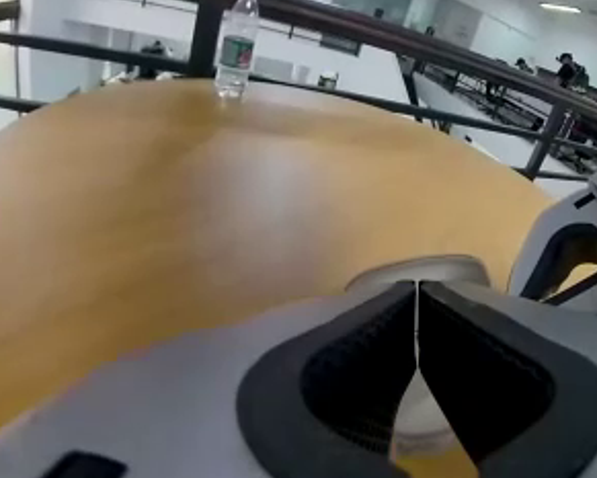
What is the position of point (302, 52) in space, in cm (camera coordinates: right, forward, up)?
(-11.6, 513.9, 335.7)

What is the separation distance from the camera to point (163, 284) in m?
0.285

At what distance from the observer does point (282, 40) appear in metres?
5.017

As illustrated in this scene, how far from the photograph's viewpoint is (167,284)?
28.6cm

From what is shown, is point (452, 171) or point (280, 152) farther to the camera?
point (452, 171)

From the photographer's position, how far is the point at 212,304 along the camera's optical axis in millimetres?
280

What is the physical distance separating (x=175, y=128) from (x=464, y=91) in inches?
224.05

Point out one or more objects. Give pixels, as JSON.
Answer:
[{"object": "water bottle", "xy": [232, 40]}]

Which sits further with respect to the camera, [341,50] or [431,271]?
[341,50]

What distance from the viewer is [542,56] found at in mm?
4108

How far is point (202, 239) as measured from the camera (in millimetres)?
331

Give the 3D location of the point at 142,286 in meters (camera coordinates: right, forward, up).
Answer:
(-0.131, 0.280, -0.044)

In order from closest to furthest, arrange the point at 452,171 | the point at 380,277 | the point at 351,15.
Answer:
the point at 380,277 < the point at 452,171 < the point at 351,15

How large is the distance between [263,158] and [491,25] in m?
7.051

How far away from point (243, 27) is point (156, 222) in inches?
16.44

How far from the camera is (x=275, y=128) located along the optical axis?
554mm

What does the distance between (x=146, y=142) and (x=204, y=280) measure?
0.250 meters

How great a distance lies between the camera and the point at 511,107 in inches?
158.05
